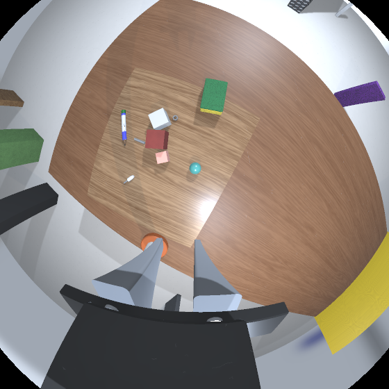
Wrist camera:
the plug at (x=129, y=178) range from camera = 41.1 cm
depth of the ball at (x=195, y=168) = 37.7 cm
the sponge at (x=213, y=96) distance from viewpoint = 31.9 cm
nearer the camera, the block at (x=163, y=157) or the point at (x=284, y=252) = the block at (x=163, y=157)
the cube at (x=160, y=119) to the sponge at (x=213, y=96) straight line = 14.1 cm
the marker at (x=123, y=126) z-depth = 36.9 cm
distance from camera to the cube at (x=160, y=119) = 33.7 cm
